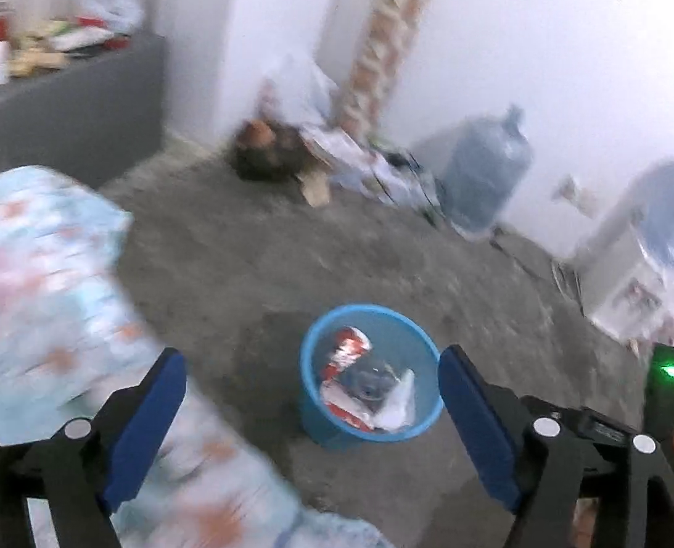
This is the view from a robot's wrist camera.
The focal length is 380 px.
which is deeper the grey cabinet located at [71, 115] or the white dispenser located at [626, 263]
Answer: The white dispenser.
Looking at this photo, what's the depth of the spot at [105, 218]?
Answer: Approximately 45.2 cm.
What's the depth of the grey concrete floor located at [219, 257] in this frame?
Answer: Approximately 92.7 cm.
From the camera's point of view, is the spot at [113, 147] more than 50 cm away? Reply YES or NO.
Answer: YES.
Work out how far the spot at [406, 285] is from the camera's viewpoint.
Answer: Approximately 106.1 cm.
